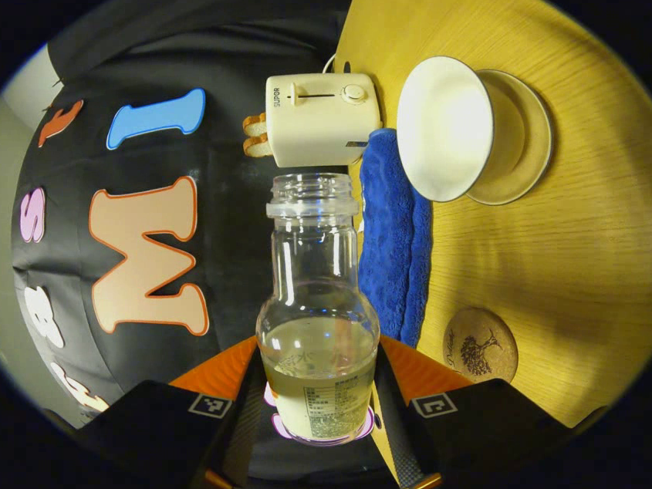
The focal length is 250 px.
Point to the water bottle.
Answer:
(318, 316)

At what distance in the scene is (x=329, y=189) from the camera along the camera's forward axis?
0.311ft

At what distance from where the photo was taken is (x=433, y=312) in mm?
224

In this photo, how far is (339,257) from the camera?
101mm

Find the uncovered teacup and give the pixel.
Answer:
[447, 128]

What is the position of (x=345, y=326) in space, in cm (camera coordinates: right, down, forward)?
(0.8, 4.0, 10.0)

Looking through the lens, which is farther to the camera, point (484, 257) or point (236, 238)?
point (236, 238)

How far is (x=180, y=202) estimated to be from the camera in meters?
0.43

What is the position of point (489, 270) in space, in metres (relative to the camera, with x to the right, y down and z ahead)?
(0.118, 0.022, 0.150)

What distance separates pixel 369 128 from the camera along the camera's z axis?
0.28 meters

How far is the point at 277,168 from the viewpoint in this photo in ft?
1.58

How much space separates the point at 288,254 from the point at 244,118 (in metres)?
0.51

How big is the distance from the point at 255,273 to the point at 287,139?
302 millimetres

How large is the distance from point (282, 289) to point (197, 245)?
0.42m

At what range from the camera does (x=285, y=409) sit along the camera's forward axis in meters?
0.11

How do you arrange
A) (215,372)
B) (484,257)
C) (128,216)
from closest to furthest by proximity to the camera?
1. (215,372)
2. (484,257)
3. (128,216)

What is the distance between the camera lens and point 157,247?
42.3 centimetres

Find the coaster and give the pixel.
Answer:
(480, 345)

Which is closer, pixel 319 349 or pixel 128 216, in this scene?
pixel 319 349
